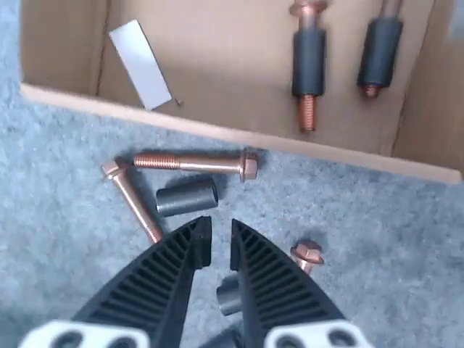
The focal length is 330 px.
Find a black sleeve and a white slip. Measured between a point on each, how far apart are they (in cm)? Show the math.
Black sleeve: pixel (187, 198), depth ≈ 18.9 cm
White slip: pixel (141, 64), depth ≈ 19.4 cm
Offset across the image ≈ 8.3 cm
Depth offset = 19.4 - 18.9 = 0.5 cm
Distance = √(offset across the image² + depth offset²) = √(8.3² + 0.5²) = 8.3 cm
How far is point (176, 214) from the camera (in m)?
0.195
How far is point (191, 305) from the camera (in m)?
0.213
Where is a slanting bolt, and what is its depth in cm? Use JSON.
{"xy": [134, 204], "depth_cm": 19.6}
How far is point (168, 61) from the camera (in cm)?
19.5
